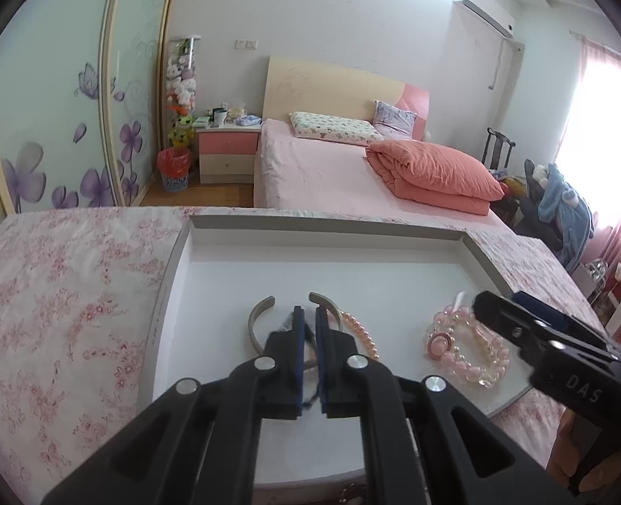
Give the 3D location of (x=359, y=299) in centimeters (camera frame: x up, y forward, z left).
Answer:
(-4.0, 21.0, -4.2)

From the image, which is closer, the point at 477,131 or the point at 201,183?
the point at 201,183

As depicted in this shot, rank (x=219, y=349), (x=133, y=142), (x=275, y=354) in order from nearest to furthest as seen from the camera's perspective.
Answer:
(x=275, y=354), (x=219, y=349), (x=133, y=142)

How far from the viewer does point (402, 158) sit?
3.488 feet

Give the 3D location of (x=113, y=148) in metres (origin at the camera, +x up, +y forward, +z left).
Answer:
(0.568, 0.978, 1.076)

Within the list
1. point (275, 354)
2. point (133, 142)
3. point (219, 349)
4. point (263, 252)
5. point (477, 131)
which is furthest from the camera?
point (477, 131)

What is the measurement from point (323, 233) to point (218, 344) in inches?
5.55

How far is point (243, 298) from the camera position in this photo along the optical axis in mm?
190

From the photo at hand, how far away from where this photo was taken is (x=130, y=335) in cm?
14.4

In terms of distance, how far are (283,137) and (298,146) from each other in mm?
166

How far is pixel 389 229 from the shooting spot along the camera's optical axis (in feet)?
0.85

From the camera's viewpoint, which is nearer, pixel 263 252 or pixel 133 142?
pixel 263 252

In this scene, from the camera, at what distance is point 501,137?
1761mm

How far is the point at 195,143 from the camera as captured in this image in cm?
163.2

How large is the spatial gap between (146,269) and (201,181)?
177.3 cm

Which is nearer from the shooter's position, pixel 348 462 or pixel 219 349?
pixel 348 462

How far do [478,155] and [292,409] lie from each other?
130.15 inches

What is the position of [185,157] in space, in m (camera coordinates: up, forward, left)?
(0.676, 1.545, 0.884)

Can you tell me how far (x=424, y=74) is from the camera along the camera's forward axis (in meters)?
1.73

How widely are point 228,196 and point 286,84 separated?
97.7cm

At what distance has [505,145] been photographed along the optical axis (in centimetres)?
188.2

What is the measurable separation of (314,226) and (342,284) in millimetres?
61

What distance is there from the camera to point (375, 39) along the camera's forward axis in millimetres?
1485
